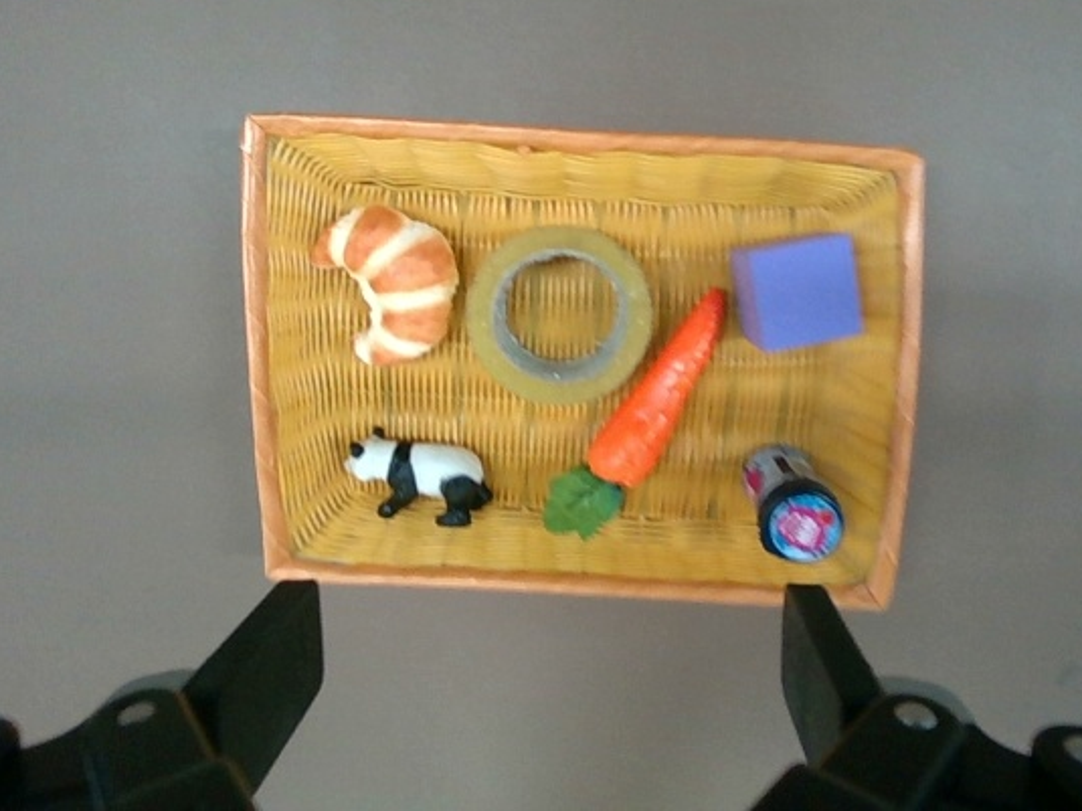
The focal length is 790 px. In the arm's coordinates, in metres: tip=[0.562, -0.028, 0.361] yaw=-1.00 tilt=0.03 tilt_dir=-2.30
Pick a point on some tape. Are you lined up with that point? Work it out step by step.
Tape: at (547, 381)
Going straight down, the gripper lands at: (580, 373)
Gap right in the picture ≈ -0.021 m
Gap up in the picture ≈ -0.005 m
Picture right, in the arm's axes = (cos(yaw), sin(yaw)) = (cos(-1.00), sin(-1.00)) = (0.540, -0.841)
Picture up, in the arm's axes = (-sin(yaw), cos(yaw)) = (0.841, 0.540)
Move = gap right × picture right + gap up × picture up = -0.021 × (0.540, -0.841) + (-0.005) × (0.841, 0.540) = (-0.016, 0.015) m
Goal = tip + move = (0.562, -0.028) + (-0.016, 0.015) = (0.546, -0.013) m
Length of the move = √((-0.016)² + 0.015²) = 0.022 m
Lined up (within 0.02 m)? 0.022 ≥ 0.02, so no
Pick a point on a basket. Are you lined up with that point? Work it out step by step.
Basket: at (682, 199)
Going straight down, the gripper lands at: (580, 373)
Gap right in the picture ≈ 0.067 m
Gap up in the picture ≈ 0.107 m
Picture right, in the arm's axes = (cos(yaw), sin(yaw)) = (cos(-1.00), sin(-1.00)) = (0.540, -0.841)
Picture up, in the arm's axes = (-sin(yaw), cos(yaw)) = (0.841, 0.540)
Move = gap right × picture right + gap up × picture up = 0.067 × (0.540, -0.841) + 0.107 × (0.841, 0.540) = (0.126, 0.001) m
Goal = tip + move = (0.562, -0.028) + (0.126, 0.001) = (0.688, -0.027) m
Length of the move = √(0.126² + 0.001²) = 0.126 m
Lined up (within 0.02 m)? 0.126 ≥ 0.02, so no
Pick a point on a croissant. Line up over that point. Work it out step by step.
Croissant: at (399, 259)
Going straight down, the gripper lands at: (580, 373)
Gap right in the picture ≈ -0.106 m
Gap up in the picture ≈ 0.072 m
Picture right, in the arm's axes = (cos(yaw), sin(yaw)) = (cos(-1.00), sin(-1.00)) = (0.540, -0.841)
Picture up, in the arm's axes = (-sin(yaw), cos(yaw)) = (0.841, 0.540)
Move = gap right × picture right + gap up × picture up = -0.106 × (0.540, -0.841) + 0.072 × (0.841, 0.540) = (0.003, 0.128) m
Goal = tip + move = (0.562, -0.028) + (0.003, 0.128) = (0.565, 0.100) m
Length of the move = √(0.003² + 0.128²) = 0.128 m
Lined up to begin with (within 0.02 m)? 0.128 ≥ 0.02, so no
